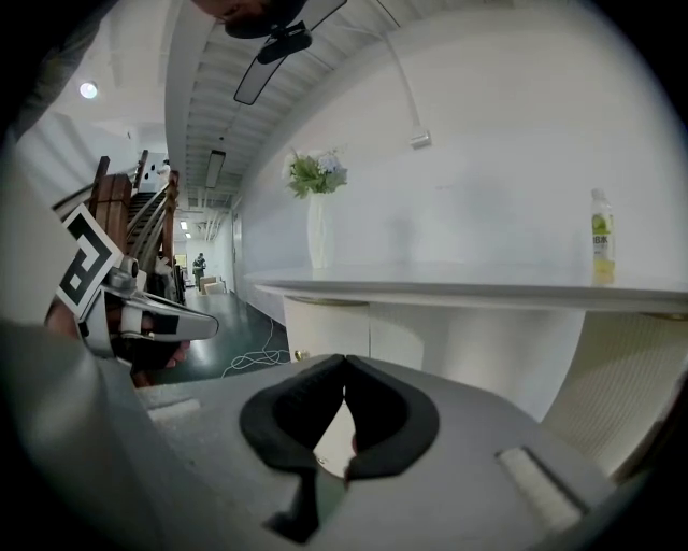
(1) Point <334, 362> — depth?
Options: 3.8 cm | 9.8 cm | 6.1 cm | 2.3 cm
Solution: 9.8 cm
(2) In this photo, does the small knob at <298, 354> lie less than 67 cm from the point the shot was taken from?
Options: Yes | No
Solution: Yes
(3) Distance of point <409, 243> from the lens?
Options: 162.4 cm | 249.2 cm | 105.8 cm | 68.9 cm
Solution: 68.9 cm
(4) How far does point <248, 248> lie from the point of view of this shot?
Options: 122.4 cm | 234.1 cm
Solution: 234.1 cm
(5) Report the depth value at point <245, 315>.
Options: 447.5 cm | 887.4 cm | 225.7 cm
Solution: 225.7 cm
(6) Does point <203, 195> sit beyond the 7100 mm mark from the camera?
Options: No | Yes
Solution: No
